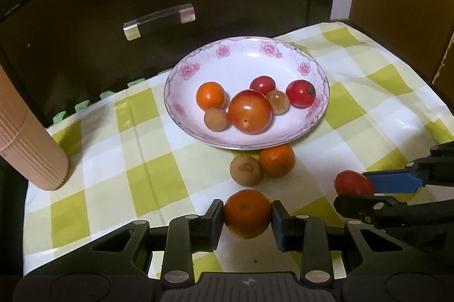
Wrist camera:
A list of the two items meant to run from right to left was accidentally written left to right. Which item heads that mistaken list, the handle or the orange located at (x=276, y=160)?
The handle.
Want the red tomato located at (x=353, y=183) farther from the image centre? Push it from which side, left or right?
Left.
Turn this photo 90° to the right: does the large tomato located at (x=250, y=112) end up above or below the handle?
Below.
